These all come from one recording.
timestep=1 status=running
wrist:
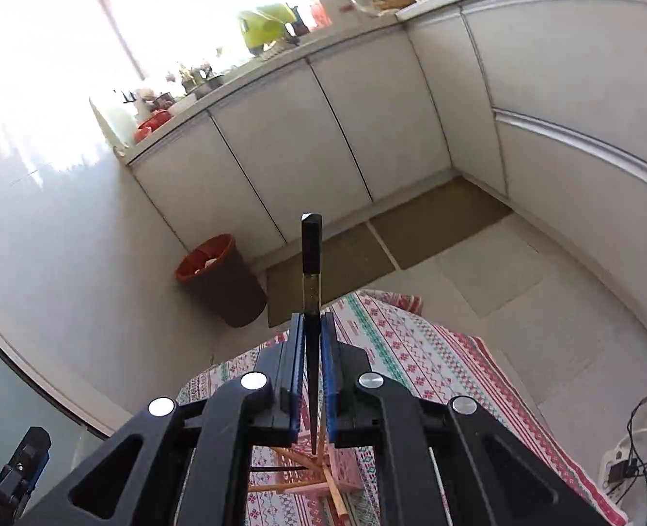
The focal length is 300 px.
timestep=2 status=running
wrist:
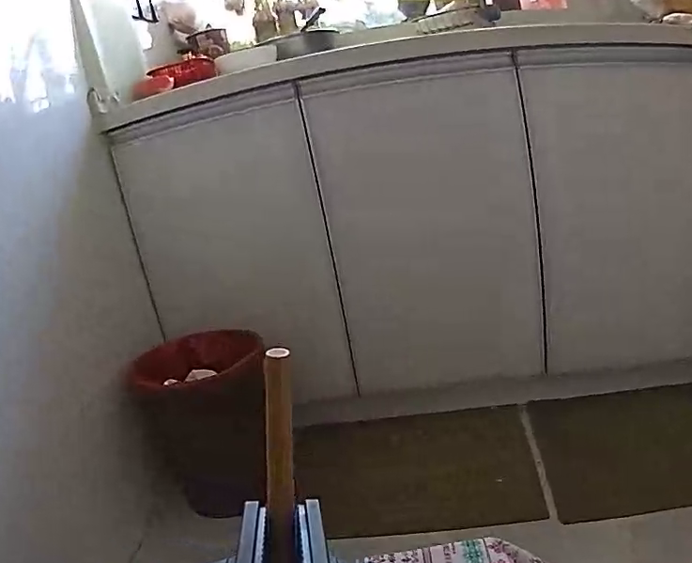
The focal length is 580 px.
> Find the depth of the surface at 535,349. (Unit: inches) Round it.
45 inches
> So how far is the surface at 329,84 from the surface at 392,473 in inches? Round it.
29 inches
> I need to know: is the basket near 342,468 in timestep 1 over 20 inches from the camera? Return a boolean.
False
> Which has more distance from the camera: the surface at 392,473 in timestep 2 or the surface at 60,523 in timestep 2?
The surface at 392,473 in timestep 2
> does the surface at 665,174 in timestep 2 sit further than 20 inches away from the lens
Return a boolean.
True
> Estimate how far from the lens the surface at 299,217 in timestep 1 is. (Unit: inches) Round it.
48 inches
